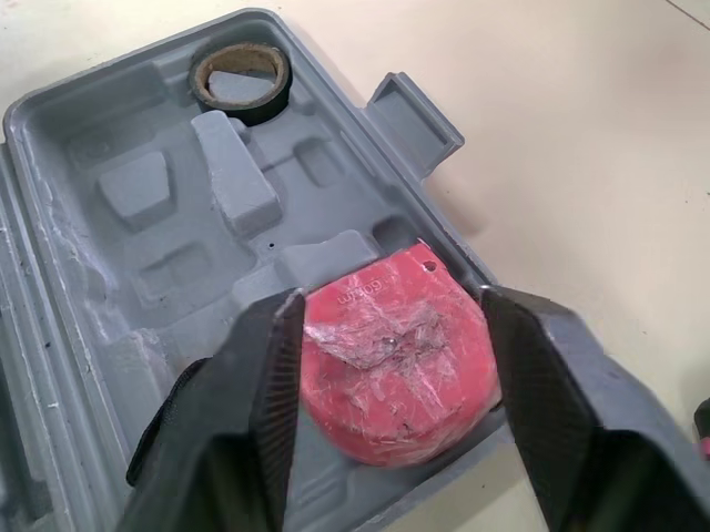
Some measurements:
Depth of the point at 446,413 from the viewer? Tell me briefly.
=> Estimated at 109 mm.
So which is further, the point at 36,243 or the point at 62,494? Tell me briefly.
=> The point at 36,243.
Estimate depth: the pink tape measure near 394,382. Answer in a sentence.
=> It's 115 mm away.
Tell me how far into the scene the point at 330,283 sits, measured from the camera. Tell me briefly.
=> Roughly 137 mm.
